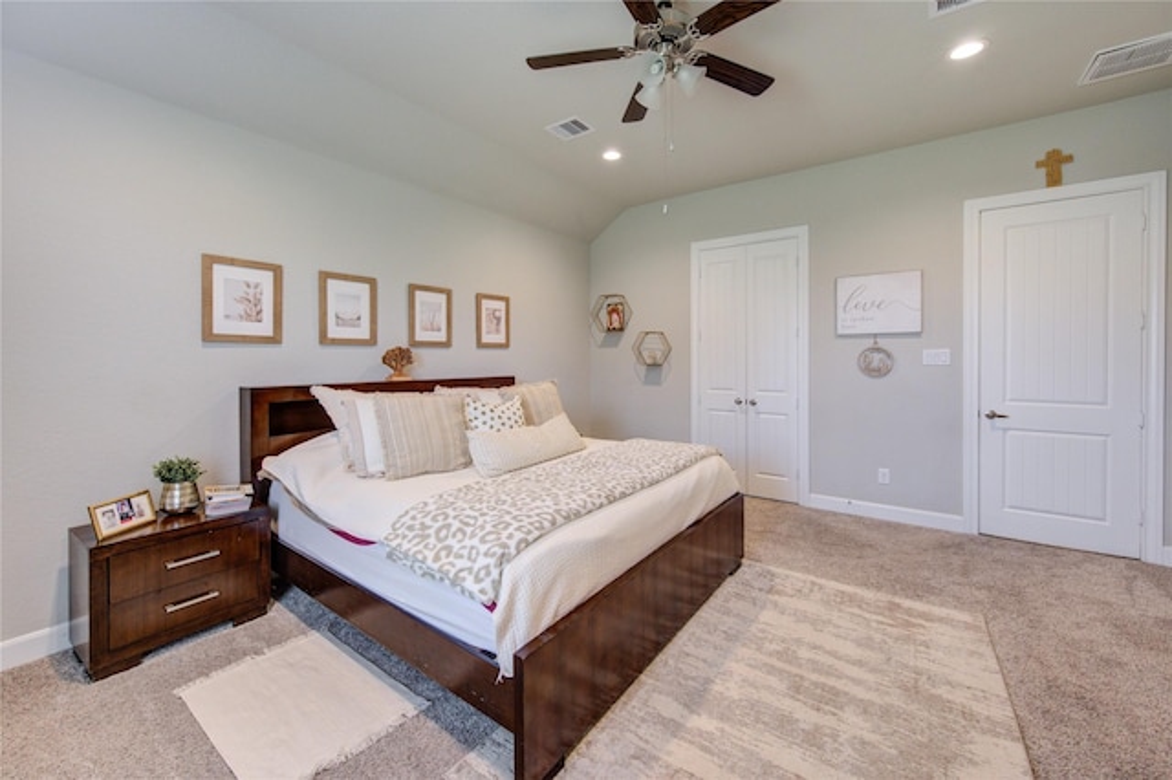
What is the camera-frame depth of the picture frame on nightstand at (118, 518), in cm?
210.9
